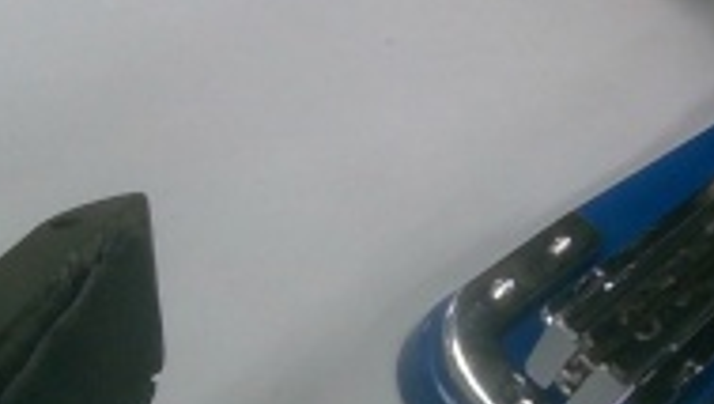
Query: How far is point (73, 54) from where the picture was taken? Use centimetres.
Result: That's 19 cm.
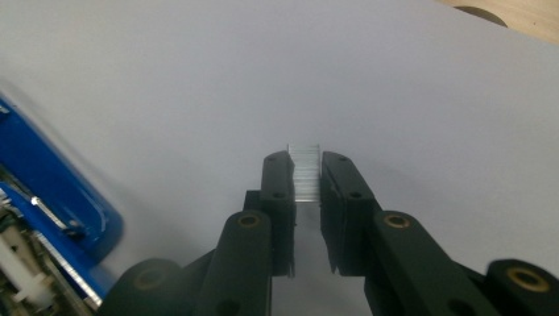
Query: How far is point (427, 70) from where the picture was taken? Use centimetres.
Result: That's 15 cm.
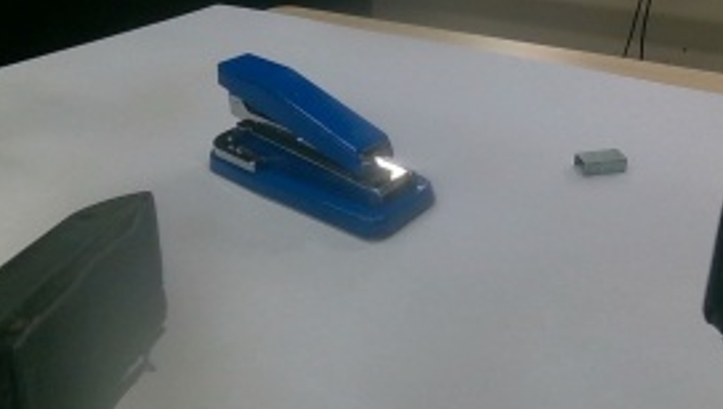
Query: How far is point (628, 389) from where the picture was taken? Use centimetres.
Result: That's 19 cm.
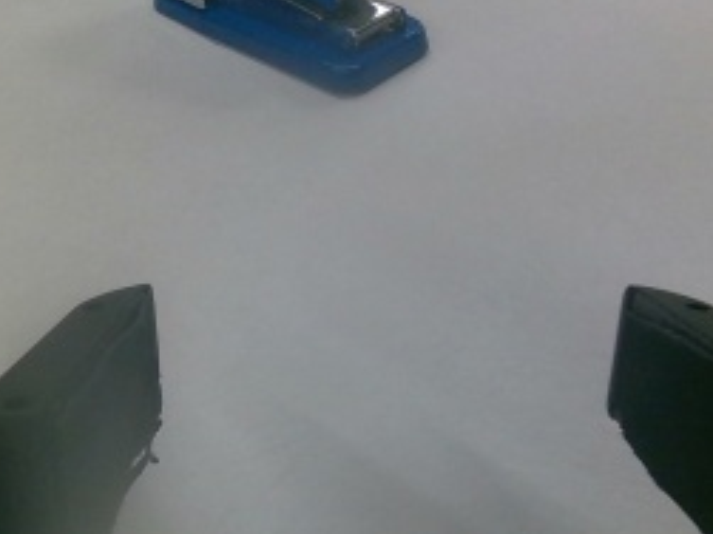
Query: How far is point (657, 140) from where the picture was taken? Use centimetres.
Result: That's 20 cm.
